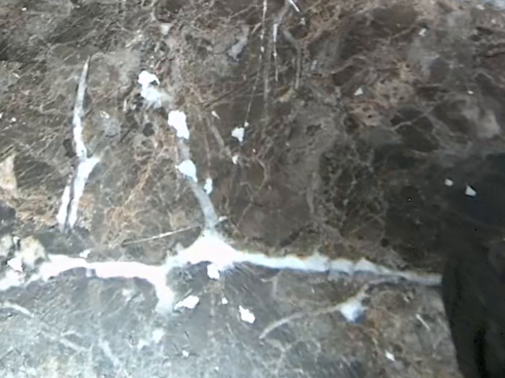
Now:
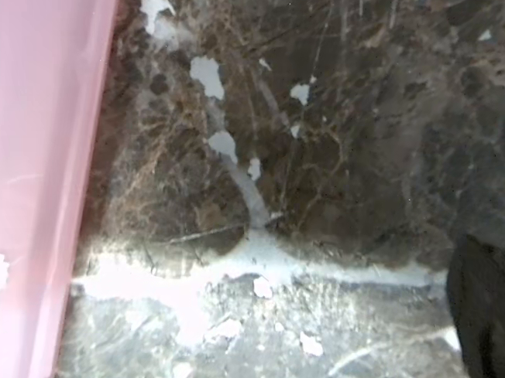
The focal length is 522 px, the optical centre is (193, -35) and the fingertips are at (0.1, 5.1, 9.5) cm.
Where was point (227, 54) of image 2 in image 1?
[191, 108]
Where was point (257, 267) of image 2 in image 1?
[210, 256]
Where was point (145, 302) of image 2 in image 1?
[134, 281]
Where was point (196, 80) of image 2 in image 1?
[171, 126]
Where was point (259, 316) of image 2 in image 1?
[211, 292]
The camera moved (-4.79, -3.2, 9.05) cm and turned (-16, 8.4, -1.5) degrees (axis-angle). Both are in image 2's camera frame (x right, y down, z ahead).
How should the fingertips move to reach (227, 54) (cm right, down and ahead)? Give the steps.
Same point in image 1: (191, 108)
Lens distortion: small
Corrected for the turn = (191, 108) rotated by (16, -8.4, 1.5) degrees = (113, -42)
Parallax in x = 113 − 227 = -114 px
Pixels from centre = 113 − 193 = -80 px
Depth = (focal length × move right − pixels from centre × move ahead) / parallax = (522 × (-4.79) − (-80) × 9.05) / (-114) = (-2500.38 − (-724)) / (-114) = -1776.38 / (-114) = 15.6 cm
Right of the camera ≈ 1.0 cm
Down from the camera ≈ 2.5 cm
From the fingertips = (right, down, depth) − fingertips = (1.0, 2.5, 15.6) − (0.1, 5.1, 9.5) = (0.9, -2.6, 6.1) cm
Between the fingers? no
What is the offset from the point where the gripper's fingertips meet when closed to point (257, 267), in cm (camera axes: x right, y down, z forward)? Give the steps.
Same point in image 1: (210, 256)
Lens distortion: small
Corrected for the turn = (210, 256) rotated by (16, -8.4, 1.5) degrees = (130, 87)
Parallax in y = 87 − 267 = -180 px
Pixels from centre = 87 − (-35) = 122 px
Depth = (focal length × move down − pixels from centre × move ahead) / parallax = (522 × (-3.2) − 122 × 9.05) / (-180) = (-1670.4 − 1104.1) / (-180) = -2774.5 / (-180) = 15.4 cm
Right of the camera ≈ 1.9 cm
Down from the camera ≈ 8.3 cm
From the fingertips = (right, down, depth) − fingertips = (1.9, 8.3, 15.4) − (0.1, 5.1, 9.5) = (1.8, 3.2, 5.9) cm
Between the fingers? no
